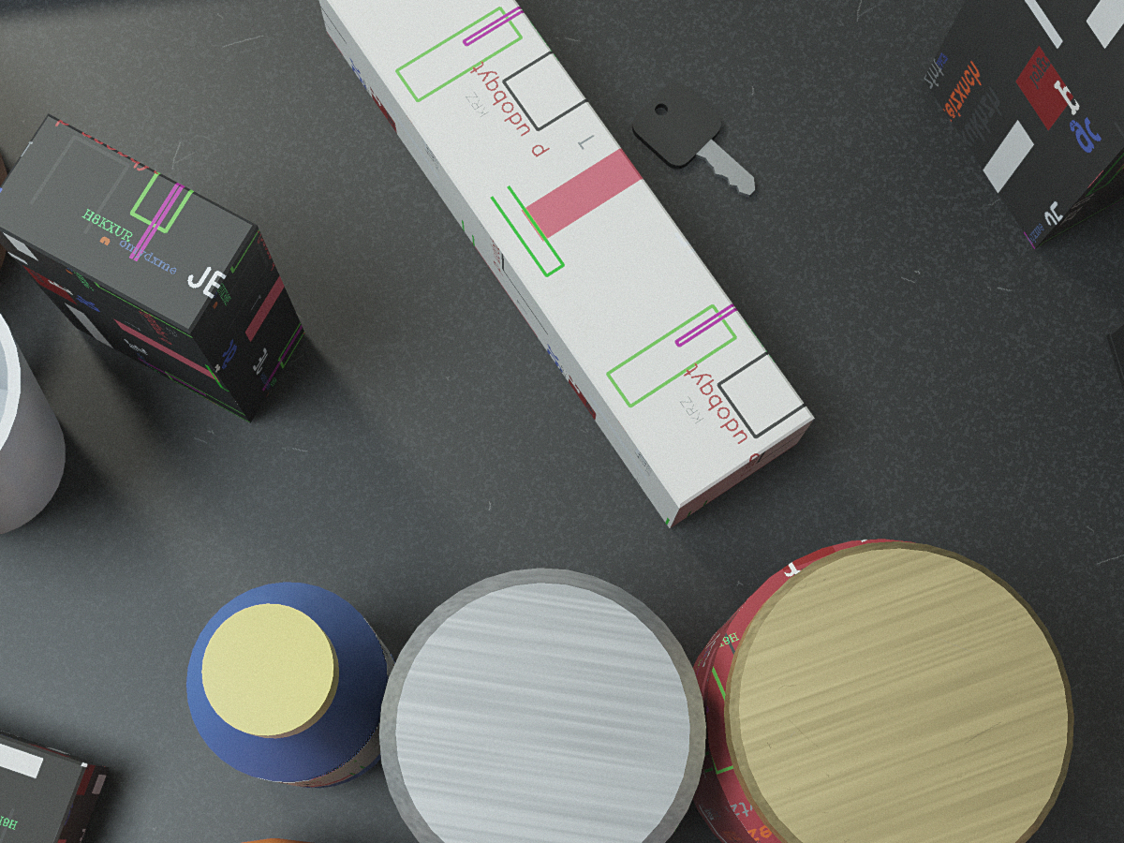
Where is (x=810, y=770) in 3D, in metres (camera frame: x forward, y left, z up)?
(0.404, -0.056, -0.078)

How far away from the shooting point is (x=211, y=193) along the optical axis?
546 millimetres

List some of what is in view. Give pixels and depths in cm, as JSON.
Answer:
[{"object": "jar", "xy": [882, 704], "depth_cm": 40.8}, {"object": "bottle", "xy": [290, 686], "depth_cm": 41.1}]

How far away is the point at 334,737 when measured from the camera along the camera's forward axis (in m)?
0.431

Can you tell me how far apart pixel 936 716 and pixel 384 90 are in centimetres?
24.3

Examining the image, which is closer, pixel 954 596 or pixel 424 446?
pixel 954 596

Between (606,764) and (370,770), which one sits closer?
(606,764)

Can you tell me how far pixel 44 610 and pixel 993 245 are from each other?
30.1cm

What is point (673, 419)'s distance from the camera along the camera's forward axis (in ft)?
1.628

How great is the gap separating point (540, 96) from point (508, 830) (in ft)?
0.718

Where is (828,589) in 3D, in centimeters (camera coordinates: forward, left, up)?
(41.3, -6.1, -3.9)

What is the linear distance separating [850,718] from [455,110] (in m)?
0.213

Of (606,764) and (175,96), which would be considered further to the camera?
(175,96)

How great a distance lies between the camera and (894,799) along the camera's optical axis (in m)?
0.403

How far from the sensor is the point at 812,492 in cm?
52.9

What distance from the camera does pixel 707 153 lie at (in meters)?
0.549

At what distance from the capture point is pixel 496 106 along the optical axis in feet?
1.692

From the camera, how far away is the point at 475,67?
0.518 meters
